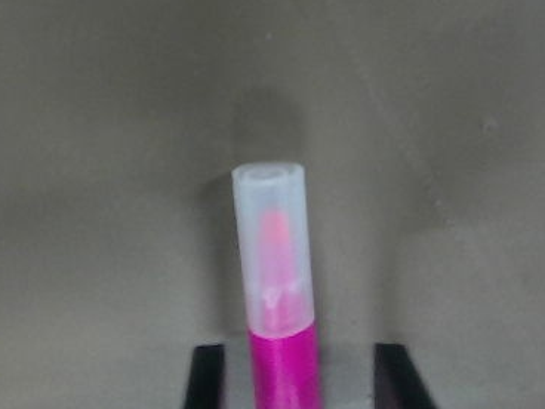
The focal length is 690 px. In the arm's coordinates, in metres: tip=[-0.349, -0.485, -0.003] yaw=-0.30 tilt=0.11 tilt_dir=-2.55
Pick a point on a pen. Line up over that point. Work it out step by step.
Pen: pixel (268, 188)
Going straight down, the gripper lands at: (298, 385)
Offset right in the picture ≈ -0.007 m
Offset up in the picture ≈ 0.049 m
Picture right, in the arm's axes = (cos(yaw), sin(yaw)) = (cos(-0.30), sin(-0.30)) = (0.955, -0.296)
Picture up, in the arm's axes = (-sin(yaw), cos(yaw)) = (0.296, 0.955)
Move = offset right × picture right + offset up × picture up = -0.007 × (0.955, -0.296) + 0.049 × (0.296, 0.955) = (0.008, 0.049) m
Target = tip + move = (-0.349, -0.485) + (0.008, 0.049) = (-0.341, -0.436) m
Length of the move = √(0.008² + 0.049²) = 0.050 m
Lined up before moving (within 0.02 m)? 0.050 ≥ 0.02, so no
